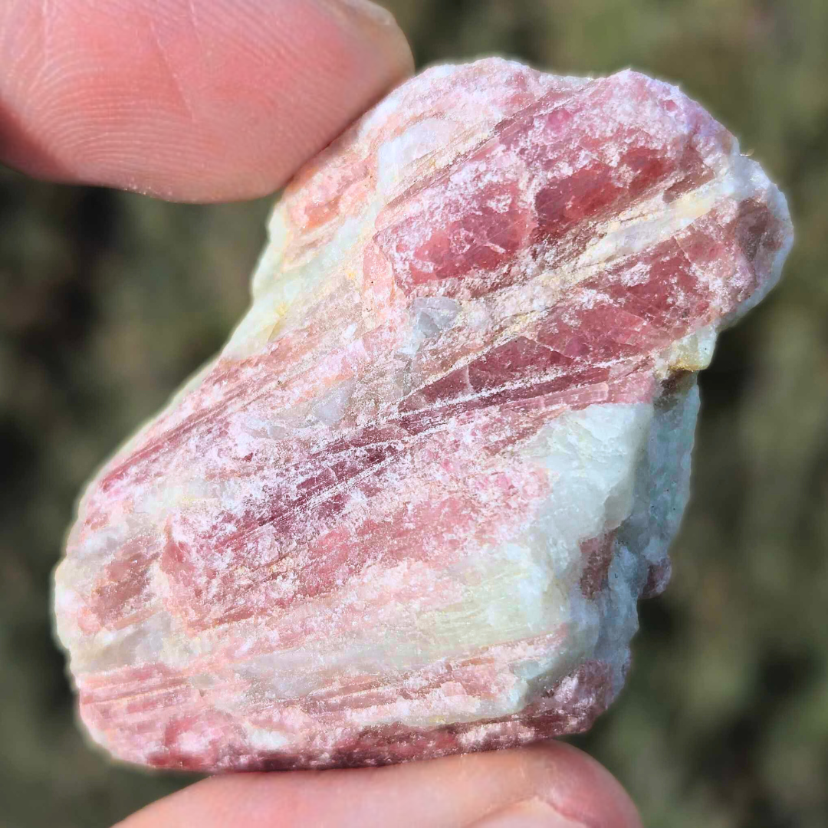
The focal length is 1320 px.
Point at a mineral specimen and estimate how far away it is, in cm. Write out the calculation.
Location: (428, 437)
Edge pixels: (159, 765), (696, 104)
Span in pixels = sqrt((696 - 159)^2 + (765 - 104)^2) = 852 px
Physical span: about 4.4 cm
Depth = focal length * physical span / span in pixels = 1320 * 4.4 / 852 = 6.8 cm
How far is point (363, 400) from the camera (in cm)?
6.9
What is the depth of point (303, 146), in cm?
8.1
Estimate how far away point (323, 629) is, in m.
0.07
